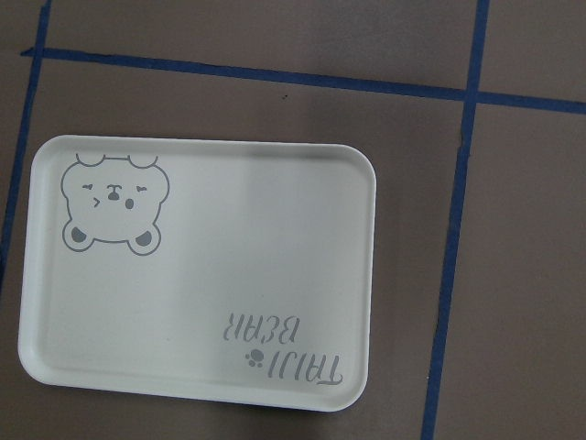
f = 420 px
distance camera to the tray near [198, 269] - 0.378 meters
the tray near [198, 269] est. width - 0.312 meters
